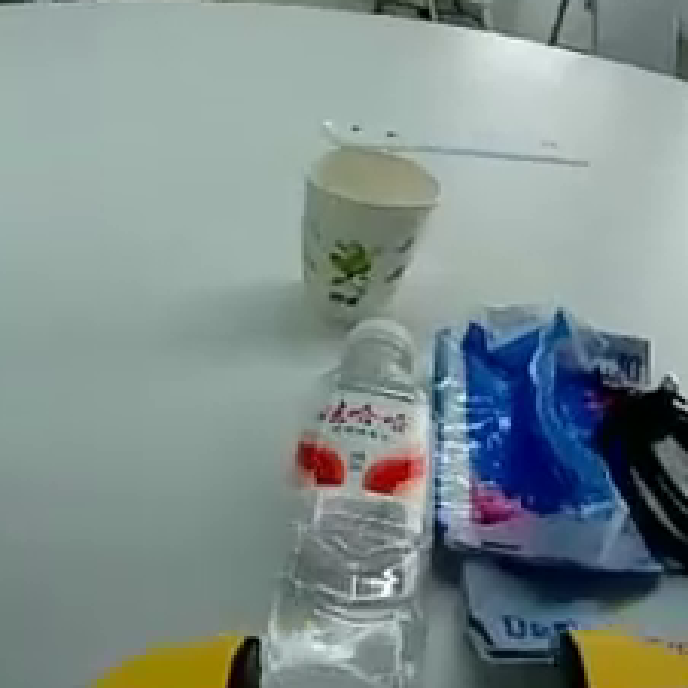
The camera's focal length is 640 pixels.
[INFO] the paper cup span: 93 millimetres
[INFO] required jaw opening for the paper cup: 58 millimetres
